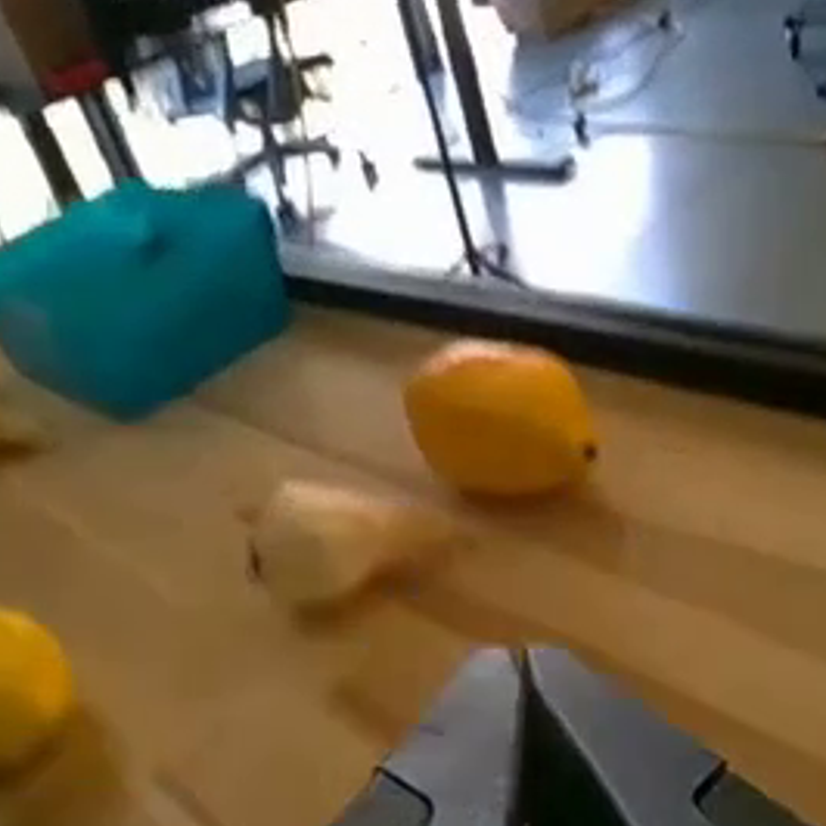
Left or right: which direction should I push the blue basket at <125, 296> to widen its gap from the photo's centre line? Left.
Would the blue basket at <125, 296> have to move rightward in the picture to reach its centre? Yes.
